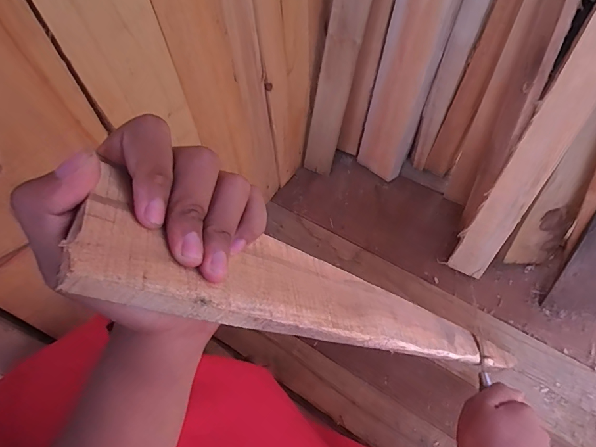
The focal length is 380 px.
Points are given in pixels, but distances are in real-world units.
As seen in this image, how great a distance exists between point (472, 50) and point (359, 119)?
0.216 m

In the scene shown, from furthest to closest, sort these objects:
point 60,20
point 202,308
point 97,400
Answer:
point 60,20 → point 97,400 → point 202,308

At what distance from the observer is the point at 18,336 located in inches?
14.56

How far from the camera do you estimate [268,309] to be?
7.98 inches

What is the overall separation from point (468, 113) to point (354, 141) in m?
0.215

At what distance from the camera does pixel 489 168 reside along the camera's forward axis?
1.959ft

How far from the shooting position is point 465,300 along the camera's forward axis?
0.624 m

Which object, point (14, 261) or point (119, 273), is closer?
point (119, 273)

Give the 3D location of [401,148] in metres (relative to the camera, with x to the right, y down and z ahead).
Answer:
(0.198, -0.143, 0.719)

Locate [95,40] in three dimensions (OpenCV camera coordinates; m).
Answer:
(-0.166, -0.150, 0.310)

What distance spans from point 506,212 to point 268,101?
400 mm

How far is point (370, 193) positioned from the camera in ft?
2.486

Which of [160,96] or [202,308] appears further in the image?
[160,96]

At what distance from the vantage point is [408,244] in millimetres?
686

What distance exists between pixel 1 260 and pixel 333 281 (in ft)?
0.978

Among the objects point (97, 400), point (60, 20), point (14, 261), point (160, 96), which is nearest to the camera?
point (97, 400)

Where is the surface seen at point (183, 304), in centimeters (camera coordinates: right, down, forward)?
(-5.1, 3.6, 16.9)

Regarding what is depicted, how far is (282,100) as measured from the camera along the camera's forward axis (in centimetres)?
61.7

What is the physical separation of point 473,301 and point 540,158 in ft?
0.805

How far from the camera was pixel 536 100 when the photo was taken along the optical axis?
0.500m

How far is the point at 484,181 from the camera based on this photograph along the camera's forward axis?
61.1 centimetres

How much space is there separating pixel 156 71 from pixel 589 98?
512mm
